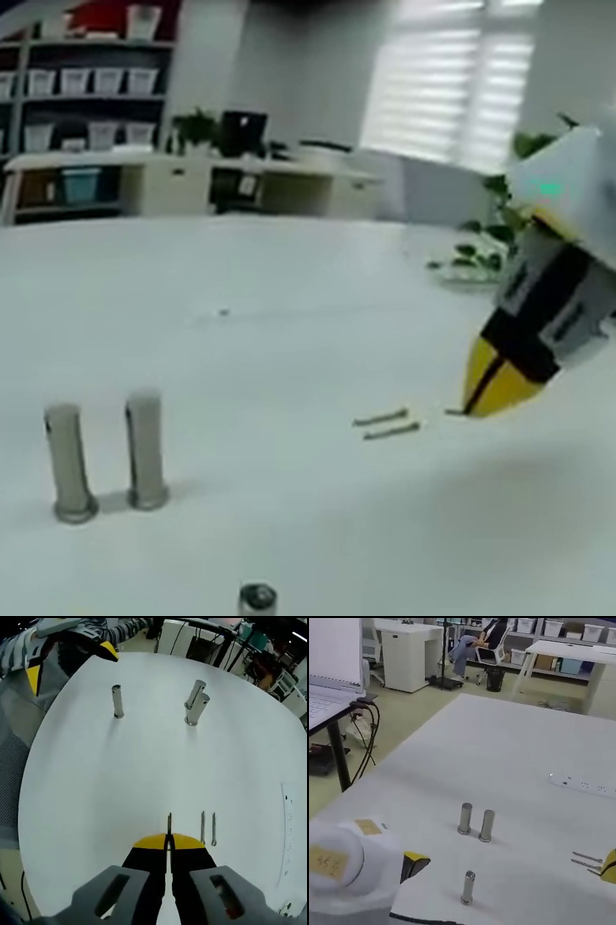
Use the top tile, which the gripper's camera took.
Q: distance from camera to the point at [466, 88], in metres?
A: 3.255 m
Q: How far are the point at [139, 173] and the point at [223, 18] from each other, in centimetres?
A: 298.7 cm
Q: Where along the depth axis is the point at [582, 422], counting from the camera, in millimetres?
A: 441 mm
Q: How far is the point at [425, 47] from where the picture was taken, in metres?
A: 3.594 m
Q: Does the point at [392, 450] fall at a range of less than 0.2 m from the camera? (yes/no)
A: no
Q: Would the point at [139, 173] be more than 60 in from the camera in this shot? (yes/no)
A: yes
